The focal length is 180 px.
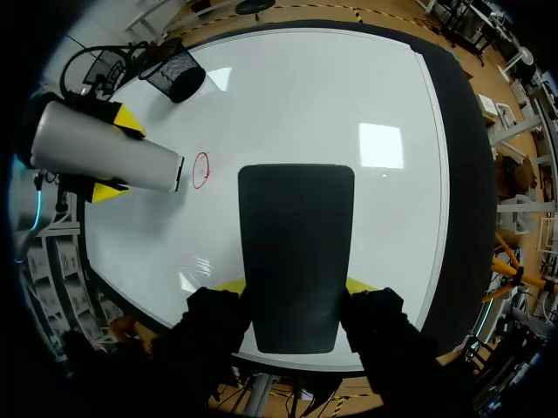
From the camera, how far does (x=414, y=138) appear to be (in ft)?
0.634

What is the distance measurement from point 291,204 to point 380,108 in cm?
21.7

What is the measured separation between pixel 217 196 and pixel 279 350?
0.194 meters

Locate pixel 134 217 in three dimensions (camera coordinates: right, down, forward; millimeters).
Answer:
(-293, 15, 250)

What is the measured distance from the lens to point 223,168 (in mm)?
226

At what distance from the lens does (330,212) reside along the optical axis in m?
0.079

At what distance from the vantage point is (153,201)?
0.243m

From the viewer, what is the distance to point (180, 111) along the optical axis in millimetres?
241

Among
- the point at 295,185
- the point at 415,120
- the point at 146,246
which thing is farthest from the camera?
the point at 146,246

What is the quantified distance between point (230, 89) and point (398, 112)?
0.819ft

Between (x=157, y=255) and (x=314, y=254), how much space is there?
11.47 inches

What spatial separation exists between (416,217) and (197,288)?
0.321 m

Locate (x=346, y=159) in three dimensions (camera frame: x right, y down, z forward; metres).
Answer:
(0.065, -0.059, 0.206)

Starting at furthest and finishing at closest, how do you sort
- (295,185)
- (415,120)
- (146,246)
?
(146,246) → (415,120) → (295,185)

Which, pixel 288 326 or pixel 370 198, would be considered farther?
pixel 370 198

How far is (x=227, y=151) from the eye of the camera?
0.226 meters

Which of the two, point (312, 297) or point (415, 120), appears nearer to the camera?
point (312, 297)

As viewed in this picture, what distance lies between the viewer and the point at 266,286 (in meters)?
0.085

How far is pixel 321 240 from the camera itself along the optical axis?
0.081 m

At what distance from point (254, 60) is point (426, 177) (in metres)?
0.316

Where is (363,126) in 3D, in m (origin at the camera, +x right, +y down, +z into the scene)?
(0.091, -0.104, 0.203)

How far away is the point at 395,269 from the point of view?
0.196 meters

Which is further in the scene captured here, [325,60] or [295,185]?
[325,60]
